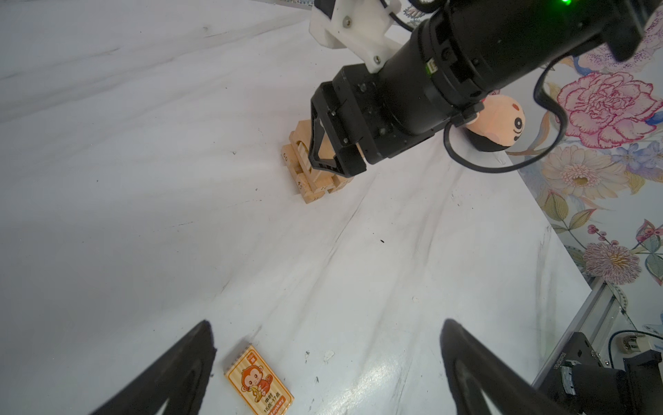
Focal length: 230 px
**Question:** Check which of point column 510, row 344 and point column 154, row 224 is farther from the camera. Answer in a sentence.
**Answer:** Point column 510, row 344 sits farther back.

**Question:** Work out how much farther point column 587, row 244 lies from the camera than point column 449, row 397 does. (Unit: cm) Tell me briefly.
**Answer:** Just about 25.7 cm.

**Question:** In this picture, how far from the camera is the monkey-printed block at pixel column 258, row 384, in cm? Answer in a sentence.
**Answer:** The depth is 20.3 cm.

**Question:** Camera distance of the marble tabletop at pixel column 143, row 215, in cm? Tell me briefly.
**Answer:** Roughly 22.9 cm from the viewpoint.

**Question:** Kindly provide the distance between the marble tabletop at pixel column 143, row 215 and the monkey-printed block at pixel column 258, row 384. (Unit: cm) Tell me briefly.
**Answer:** Looks like 18.4 cm.

